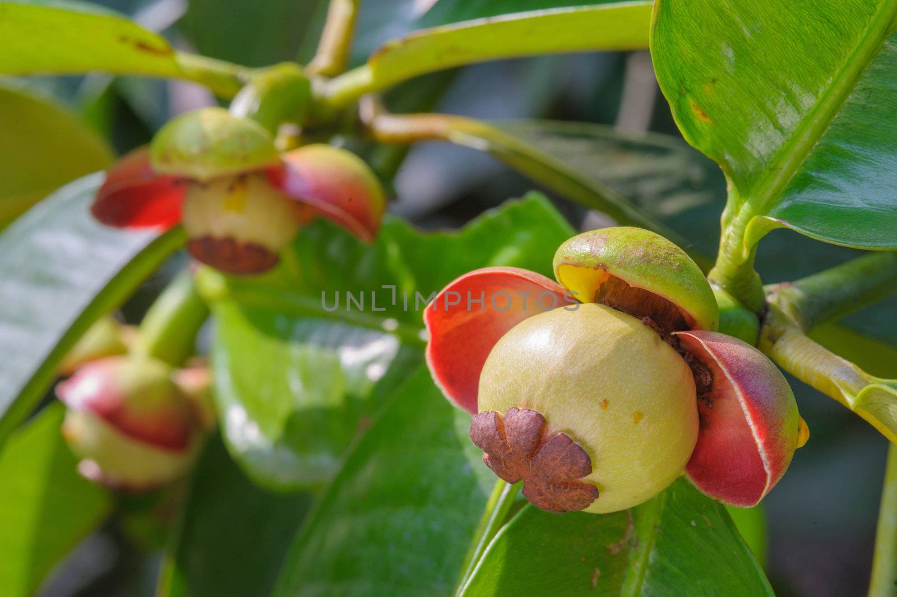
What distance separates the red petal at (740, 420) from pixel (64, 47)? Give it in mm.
129mm

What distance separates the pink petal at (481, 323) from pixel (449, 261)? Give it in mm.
65mm

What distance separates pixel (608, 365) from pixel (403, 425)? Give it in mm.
57mm

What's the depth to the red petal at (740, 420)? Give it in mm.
143mm

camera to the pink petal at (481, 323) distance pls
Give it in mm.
159mm

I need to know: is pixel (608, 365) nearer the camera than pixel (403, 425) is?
yes

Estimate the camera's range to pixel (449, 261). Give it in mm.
224mm

